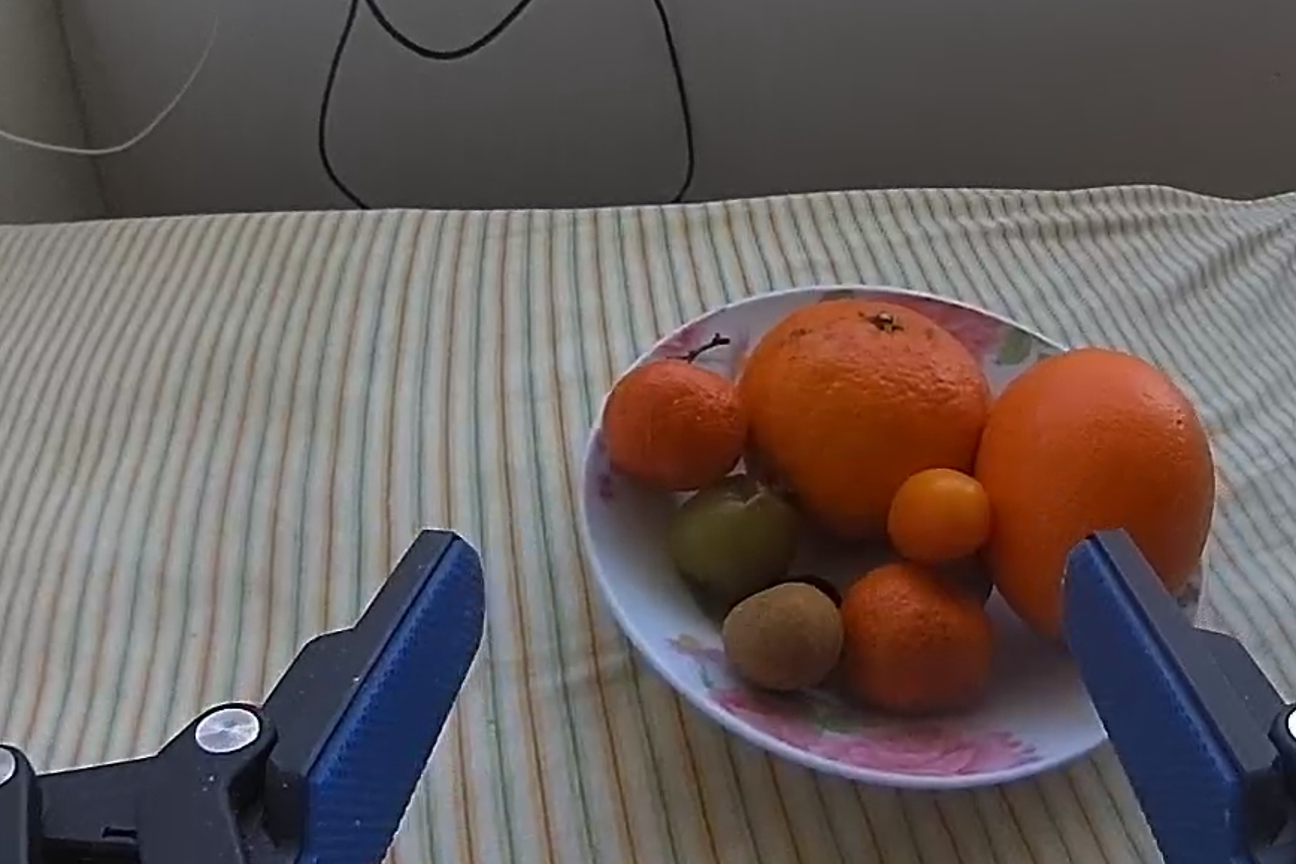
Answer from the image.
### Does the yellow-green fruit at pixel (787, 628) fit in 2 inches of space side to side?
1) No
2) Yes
2

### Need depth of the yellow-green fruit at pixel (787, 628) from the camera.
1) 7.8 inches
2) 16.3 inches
1

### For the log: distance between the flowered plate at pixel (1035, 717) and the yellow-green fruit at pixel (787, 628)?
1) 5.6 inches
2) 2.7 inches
2

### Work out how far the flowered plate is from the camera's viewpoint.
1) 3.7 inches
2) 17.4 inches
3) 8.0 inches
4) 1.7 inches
3

